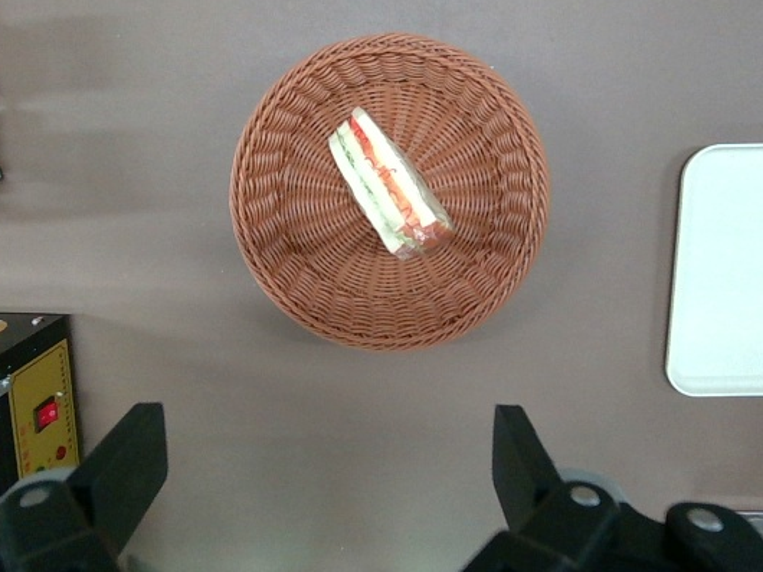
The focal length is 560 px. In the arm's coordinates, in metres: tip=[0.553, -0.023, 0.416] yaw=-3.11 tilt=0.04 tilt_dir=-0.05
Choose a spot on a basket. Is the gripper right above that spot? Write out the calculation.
Basket: pixel (287, 255)
Where the gripper would land: (377, 219)
Error right in the image ≈ -0.090 m
Error up in the image ≈ -0.034 m
Image right, in the arm's axes = (cos(yaw), sin(yaw)) = (cos(-3.11), sin(-3.11)) = (-1.000, -0.032)
Image up, in the arm's axes = (-sin(yaw), cos(yaw)) = (0.032, -1.000)
Move = error right × image right + error up × image up = -0.090 × (-1.000, -0.032) + (-0.034) × (0.032, -1.000) = (0.089, 0.037) m
New position = tip + move = (0.553, -0.023) + (0.089, 0.037) = (0.642, 0.014) m
Length of the move = √(0.089² + 0.037²) = 0.096 m
Lined up (within 0.02 m)? 0.096 ≥ 0.02, so no
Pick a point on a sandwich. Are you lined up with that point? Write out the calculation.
Sandwich: pixel (389, 183)
Where the gripper would land: (377, 219)
Error right in the image ≈ 0.013 m
Error up in the image ≈ 0.044 m
Image right, in the arm's axes = (cos(yaw), sin(yaw)) = (cos(-3.11), sin(-3.11)) = (-1.000, -0.032)
Image up, in the arm's axes = (-sin(yaw), cos(yaw)) = (0.032, -1.000)
Move = error right × image right + error up × image up = 0.013 × (-1.000, -0.032) + 0.044 × (0.032, -1.000) = (-0.012, -0.044) m
New position = tip + move = (0.553, -0.023) + (-0.012, -0.044) = (0.541, -0.067) m
Length of the move = √((-0.012)² + (-0.044)²) = 0.046 m
Lined up (within 0.02 m)? 0.046 ≥ 0.02, so no
